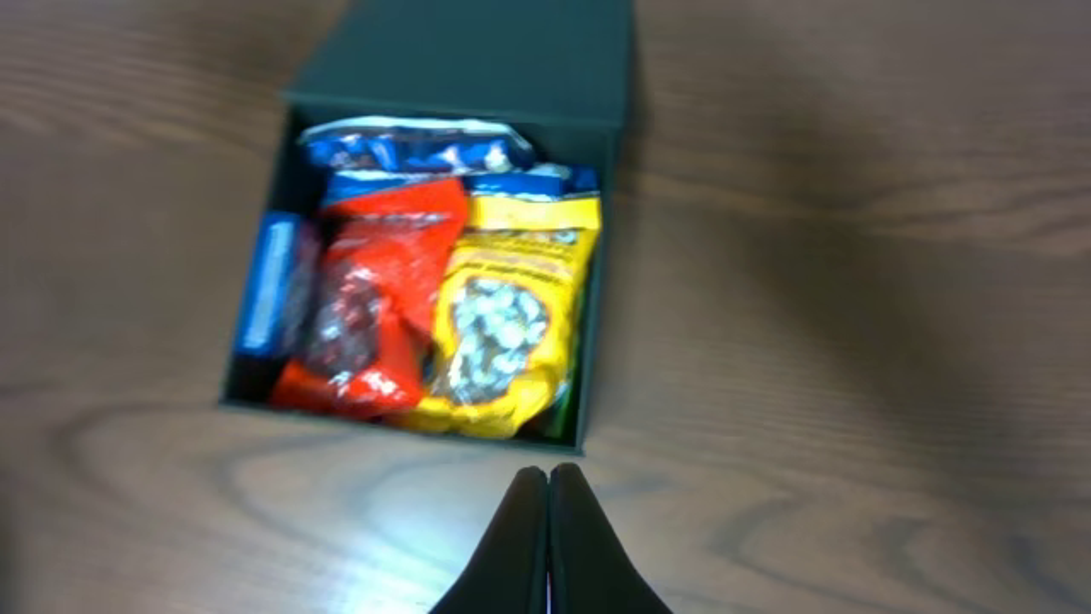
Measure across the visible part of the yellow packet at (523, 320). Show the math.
Actual size ≈ 8.2 cm
Opposite edges: (439, 288), (570, 338)
Size in pixels = √((570 − 439)² + (338 − 288)²) = 140 px
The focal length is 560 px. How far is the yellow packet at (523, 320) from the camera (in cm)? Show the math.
Distance from the camera = focal length × actual size / size in pixels = 560 × 8.2 / 140 = 32.8 cm
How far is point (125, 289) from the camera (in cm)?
39.2
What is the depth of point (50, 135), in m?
0.419
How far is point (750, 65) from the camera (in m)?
0.402
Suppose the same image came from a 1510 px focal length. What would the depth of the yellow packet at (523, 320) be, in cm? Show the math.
Distance from the camera = focal length × actual size / size in pixels = 1510 × 8.2 / 140 = 88.4 cm
